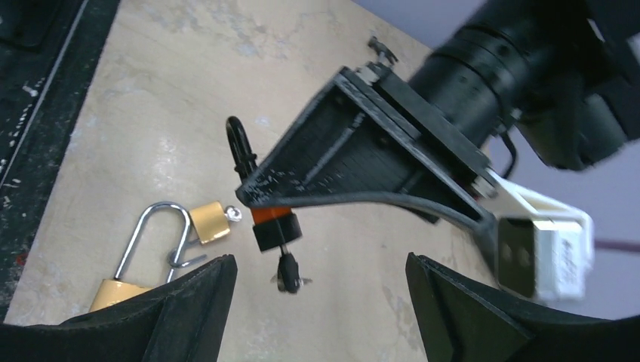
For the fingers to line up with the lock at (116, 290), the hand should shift 16.7cm to the left.
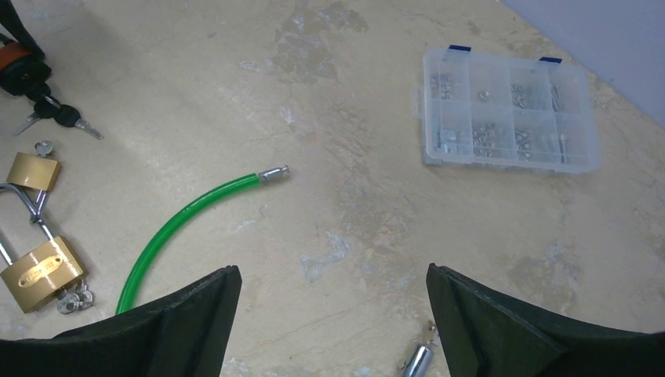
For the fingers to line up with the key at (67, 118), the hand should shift 28.2cm to the left.
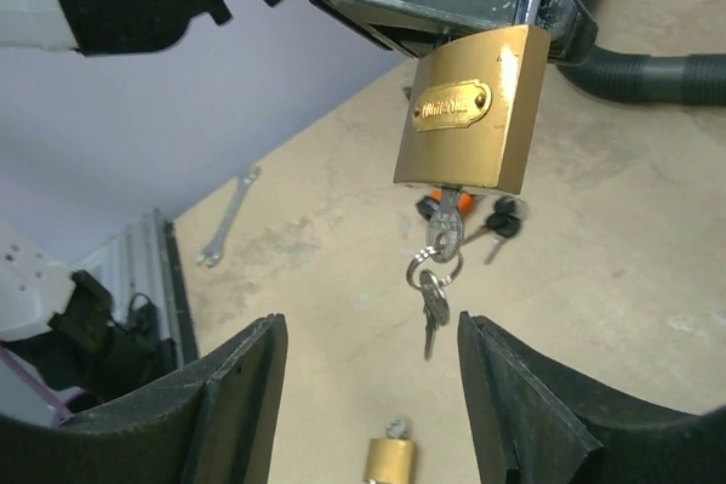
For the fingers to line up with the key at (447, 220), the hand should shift 2.4cm to the right.
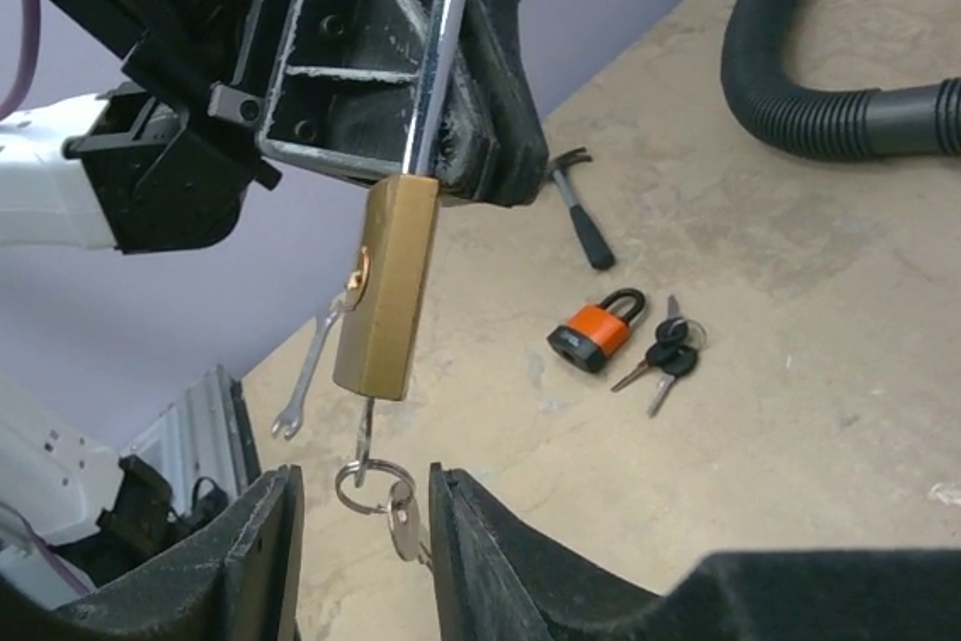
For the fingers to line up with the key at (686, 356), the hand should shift 20.9cm to the right.
